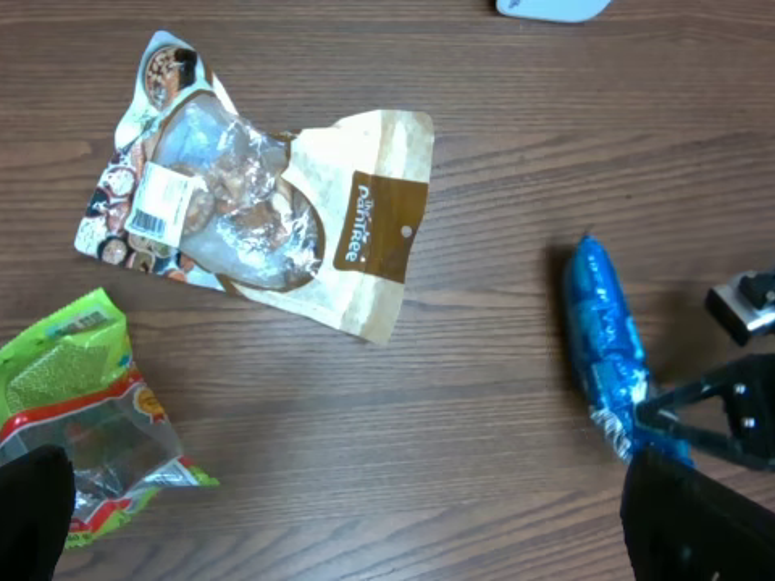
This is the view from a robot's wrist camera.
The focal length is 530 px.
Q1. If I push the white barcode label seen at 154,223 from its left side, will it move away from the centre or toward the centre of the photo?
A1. toward the centre

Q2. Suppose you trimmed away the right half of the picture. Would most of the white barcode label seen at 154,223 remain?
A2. yes

